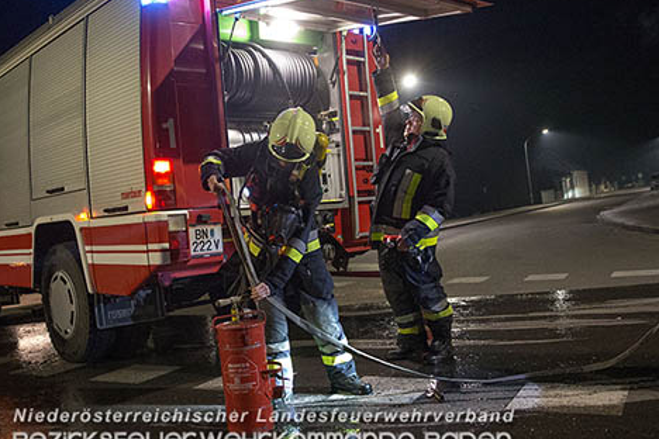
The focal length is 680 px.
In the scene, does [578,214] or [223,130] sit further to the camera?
[578,214]

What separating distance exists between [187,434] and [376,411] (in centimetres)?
114

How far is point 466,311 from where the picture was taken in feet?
25.5

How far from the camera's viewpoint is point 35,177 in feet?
22.3

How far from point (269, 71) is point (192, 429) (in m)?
3.75

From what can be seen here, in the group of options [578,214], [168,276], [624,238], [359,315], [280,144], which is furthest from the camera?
[578,214]

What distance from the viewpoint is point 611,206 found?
3332 cm

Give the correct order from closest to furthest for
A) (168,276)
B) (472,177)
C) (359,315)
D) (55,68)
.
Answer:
(168,276)
(55,68)
(359,315)
(472,177)

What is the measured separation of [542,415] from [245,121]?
4277mm

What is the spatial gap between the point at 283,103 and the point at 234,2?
136 centimetres

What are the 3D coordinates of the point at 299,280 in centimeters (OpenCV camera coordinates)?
(-20, 41, 451)

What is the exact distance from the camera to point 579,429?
3.52m

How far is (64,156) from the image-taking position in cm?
631

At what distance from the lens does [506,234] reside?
20.1 metres

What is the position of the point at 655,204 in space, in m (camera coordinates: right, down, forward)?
(12.67, -0.59, 26.70)

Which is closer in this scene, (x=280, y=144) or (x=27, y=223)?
(x=280, y=144)

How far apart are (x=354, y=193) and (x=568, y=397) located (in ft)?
11.0

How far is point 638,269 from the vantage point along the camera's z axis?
9.85 metres

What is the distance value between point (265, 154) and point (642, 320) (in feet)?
12.9

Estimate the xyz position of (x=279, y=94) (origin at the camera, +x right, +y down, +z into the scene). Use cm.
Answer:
(-51, -126, 679)

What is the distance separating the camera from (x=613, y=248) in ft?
43.0

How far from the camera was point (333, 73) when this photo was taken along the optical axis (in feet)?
23.2

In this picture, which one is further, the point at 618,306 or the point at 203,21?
the point at 618,306
